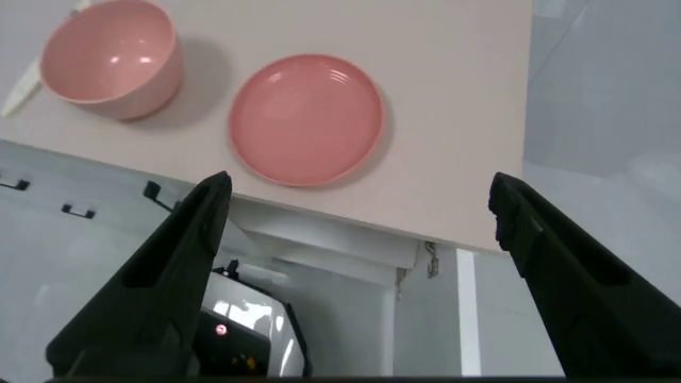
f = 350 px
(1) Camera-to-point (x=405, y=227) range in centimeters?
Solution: ~34.6 cm
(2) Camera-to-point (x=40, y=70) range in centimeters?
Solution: ~37.1 cm
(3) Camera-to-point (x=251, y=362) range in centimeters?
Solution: ~90.3 cm
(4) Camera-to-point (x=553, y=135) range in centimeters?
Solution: ~105.6 cm
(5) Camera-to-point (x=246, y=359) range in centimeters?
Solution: ~90.7 cm
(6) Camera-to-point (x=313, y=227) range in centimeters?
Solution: ~72.7 cm
